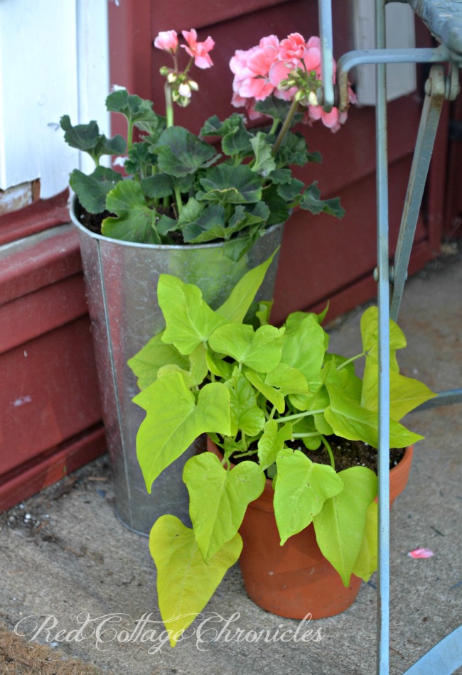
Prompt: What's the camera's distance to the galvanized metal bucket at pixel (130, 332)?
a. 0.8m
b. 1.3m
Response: b

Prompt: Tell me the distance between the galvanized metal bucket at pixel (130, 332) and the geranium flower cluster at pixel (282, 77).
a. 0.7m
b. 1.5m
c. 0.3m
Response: c

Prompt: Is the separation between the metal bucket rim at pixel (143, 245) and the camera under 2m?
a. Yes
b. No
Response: a

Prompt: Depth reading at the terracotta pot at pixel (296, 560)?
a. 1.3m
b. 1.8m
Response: a

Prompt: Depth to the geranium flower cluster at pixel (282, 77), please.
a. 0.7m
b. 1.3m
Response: b

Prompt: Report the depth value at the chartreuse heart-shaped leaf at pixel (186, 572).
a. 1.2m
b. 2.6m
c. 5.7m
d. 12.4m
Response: a

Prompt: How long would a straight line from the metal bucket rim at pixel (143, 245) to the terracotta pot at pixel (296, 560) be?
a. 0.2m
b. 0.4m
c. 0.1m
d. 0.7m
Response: b

